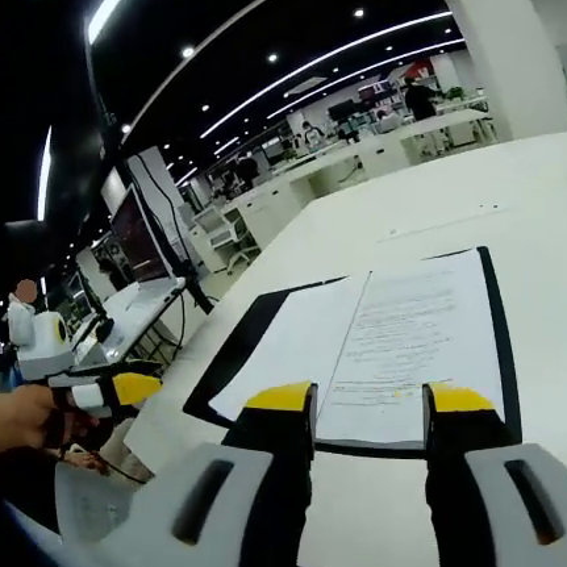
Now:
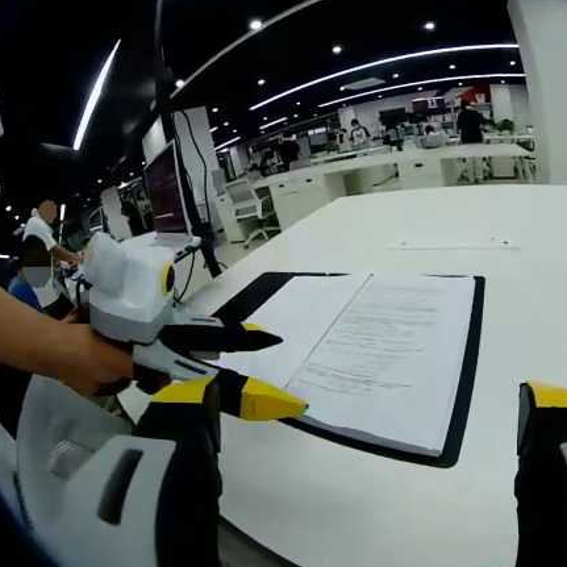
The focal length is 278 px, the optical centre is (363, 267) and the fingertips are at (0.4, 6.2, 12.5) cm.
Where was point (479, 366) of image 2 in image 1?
[512, 339]
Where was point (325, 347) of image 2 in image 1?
[348, 361]
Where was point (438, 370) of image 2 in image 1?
[474, 354]
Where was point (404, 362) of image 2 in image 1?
[436, 355]
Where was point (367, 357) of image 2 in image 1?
[395, 359]
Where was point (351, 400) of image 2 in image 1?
[393, 410]
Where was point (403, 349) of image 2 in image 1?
[430, 342]
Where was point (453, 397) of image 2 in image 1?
[499, 380]
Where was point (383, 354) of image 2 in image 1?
[411, 352]
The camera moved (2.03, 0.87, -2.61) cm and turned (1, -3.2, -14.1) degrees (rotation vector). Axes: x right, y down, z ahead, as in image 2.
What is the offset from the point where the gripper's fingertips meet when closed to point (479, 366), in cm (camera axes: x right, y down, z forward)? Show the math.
In image 1: (512, 339)
Lens distortion: too large to triangulate
Depth by eye ≈ 27.6 cm
Right of the camera ≈ 12.9 cm
Down from the camera ≈ 11.0 cm
From the fingertips = (right, down, depth) − fingertips = (12.9, 11.0, 27.6) − (0.4, 6.2, 12.5) = (12.5, 4.8, 15.1) cm
Between the fingers? no
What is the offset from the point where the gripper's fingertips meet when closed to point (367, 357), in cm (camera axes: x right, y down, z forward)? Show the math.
In image 1: (395, 359)
Lens distortion: small
Corrected for the turn = (395, 359) rotated by (-1, 3.2, 14.1) degrees = (387, 372)
Shift in x = 387 − 367 = 20 px
Pixels from centre = 387 − 363 = 24 px
Depth = (focal length × move right − pixels from centre × move ahead) / shift = (278 × 2.03 − 24 × (-2.61)) / 20 = (564.34 − (-62.64)) / 20 = 626.98 / 20 = 31.3 cm
Right of the camera ≈ 0.5 cm
Down from the camera ≈ 10.6 cm
From the fingertips = (right, down, depth) − fingertips = (0.5, 10.6, 31.3) − (0.4, 6.2, 12.5) = (0.1, 4.4, 18.8) cm
Between the fingers? no
